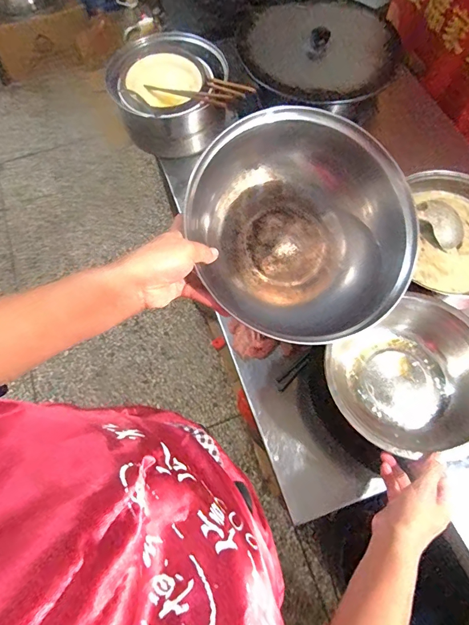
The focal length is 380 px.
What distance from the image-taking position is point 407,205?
0.42m

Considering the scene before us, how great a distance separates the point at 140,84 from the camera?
2.754 ft

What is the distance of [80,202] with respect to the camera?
1.85 m

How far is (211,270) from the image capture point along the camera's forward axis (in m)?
0.47

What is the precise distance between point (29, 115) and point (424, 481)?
254.5 cm

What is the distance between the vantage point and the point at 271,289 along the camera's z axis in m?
0.49

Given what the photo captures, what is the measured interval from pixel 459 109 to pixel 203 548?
116.8cm

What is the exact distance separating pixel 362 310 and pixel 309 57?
677 millimetres

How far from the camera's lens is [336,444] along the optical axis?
1.963 feet

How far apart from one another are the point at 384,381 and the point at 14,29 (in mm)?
2698

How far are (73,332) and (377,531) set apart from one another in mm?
394

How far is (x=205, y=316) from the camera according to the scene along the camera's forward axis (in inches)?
60.22

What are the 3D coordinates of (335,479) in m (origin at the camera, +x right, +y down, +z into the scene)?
(0.154, 0.257, 0.578)

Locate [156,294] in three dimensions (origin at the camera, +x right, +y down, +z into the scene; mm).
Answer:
(-77, -18, 370)

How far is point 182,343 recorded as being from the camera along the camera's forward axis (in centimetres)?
151.7

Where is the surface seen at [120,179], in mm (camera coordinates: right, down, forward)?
(-566, -659, 1873)

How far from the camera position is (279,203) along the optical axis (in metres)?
0.51

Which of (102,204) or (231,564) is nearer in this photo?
(231,564)

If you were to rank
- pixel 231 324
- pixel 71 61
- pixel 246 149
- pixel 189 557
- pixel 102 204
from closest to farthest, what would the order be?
pixel 189 557, pixel 246 149, pixel 231 324, pixel 102 204, pixel 71 61

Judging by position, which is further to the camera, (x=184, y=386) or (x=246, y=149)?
(x=184, y=386)

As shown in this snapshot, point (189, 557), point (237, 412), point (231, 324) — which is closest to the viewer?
point (189, 557)

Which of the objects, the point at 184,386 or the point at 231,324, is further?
the point at 184,386

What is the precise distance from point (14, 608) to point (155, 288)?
26.1 cm
